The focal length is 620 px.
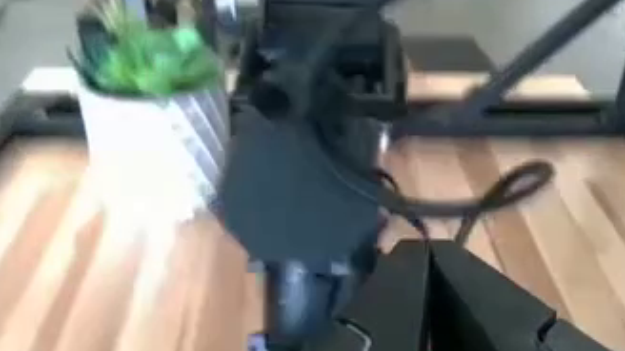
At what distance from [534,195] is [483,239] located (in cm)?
10.3

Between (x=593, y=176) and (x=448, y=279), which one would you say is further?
(x=593, y=176)

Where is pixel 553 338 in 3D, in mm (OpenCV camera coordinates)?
(27, 18, 68)

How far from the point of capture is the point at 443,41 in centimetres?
325.2

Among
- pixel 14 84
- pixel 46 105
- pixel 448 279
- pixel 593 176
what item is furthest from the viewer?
pixel 14 84

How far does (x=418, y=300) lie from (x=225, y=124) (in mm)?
532

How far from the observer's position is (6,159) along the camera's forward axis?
0.697 m

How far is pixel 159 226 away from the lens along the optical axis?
600mm

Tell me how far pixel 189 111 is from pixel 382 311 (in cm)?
49.4

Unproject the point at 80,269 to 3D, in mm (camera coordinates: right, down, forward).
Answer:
(-194, 80, 550)

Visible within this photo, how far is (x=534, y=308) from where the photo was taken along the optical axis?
0.076 m

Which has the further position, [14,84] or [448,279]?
[14,84]

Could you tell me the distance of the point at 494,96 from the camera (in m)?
0.715

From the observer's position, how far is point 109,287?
533 millimetres

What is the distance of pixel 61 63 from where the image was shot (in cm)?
306.9

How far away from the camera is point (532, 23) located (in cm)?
349.6

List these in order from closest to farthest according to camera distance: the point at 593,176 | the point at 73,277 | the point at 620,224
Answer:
the point at 73,277 → the point at 620,224 → the point at 593,176

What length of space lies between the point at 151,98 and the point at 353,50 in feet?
0.960

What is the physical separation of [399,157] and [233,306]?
0.281m

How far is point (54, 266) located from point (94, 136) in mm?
117

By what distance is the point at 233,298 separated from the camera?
20.45 inches

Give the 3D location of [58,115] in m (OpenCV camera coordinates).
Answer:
(-0.290, -0.070, 0.744)

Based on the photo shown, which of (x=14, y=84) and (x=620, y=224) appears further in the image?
(x=14, y=84)
